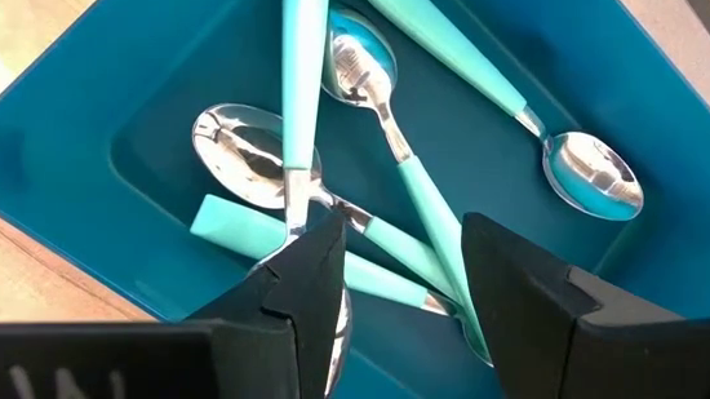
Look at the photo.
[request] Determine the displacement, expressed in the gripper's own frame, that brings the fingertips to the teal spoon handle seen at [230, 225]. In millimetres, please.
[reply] 70 mm to the left / 30 mm down / 60 mm forward.
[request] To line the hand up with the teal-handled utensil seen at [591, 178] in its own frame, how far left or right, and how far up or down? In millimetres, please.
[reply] 100 mm to the right / 26 mm down.
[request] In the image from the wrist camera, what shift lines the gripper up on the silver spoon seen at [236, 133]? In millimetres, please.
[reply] 64 mm to the left / 9 mm up.
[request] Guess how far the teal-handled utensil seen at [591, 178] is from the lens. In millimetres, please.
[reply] 214 mm.
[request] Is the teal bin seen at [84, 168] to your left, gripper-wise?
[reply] Yep.
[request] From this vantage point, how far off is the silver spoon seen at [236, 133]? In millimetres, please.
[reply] 165 mm.
